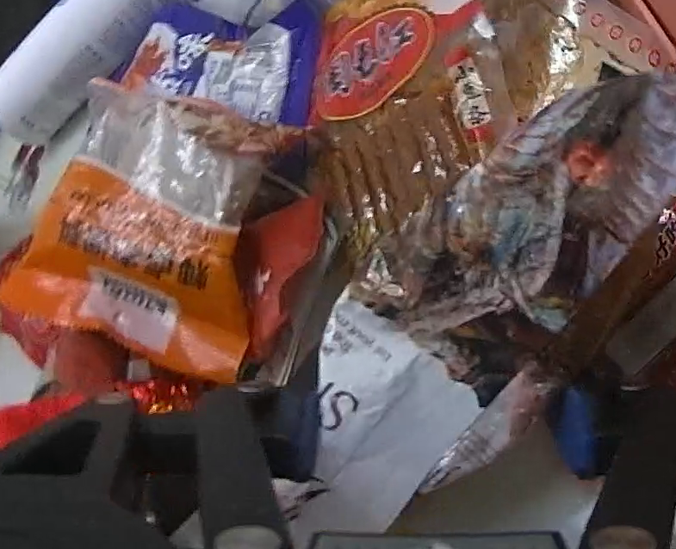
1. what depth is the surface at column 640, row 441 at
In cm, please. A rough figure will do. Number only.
8
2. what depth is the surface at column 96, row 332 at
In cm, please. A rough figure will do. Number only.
23
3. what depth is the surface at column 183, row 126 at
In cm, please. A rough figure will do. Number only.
23
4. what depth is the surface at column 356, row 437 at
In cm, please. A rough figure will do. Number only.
12
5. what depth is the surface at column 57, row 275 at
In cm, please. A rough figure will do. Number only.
23
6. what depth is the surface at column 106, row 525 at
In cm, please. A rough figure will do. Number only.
6
